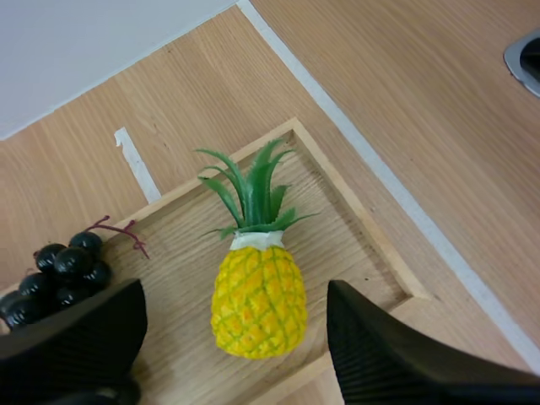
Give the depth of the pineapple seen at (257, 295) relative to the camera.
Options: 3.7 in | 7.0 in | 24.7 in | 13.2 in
7.0 in

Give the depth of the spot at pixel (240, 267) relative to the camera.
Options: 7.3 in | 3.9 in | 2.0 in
7.3 in

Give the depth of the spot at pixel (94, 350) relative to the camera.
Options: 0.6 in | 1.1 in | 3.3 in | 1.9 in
3.3 in

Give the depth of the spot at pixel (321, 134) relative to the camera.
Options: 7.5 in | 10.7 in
10.7 in

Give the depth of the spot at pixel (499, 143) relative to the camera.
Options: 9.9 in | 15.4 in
9.9 in

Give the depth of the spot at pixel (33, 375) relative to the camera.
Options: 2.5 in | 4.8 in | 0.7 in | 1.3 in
2.5 in

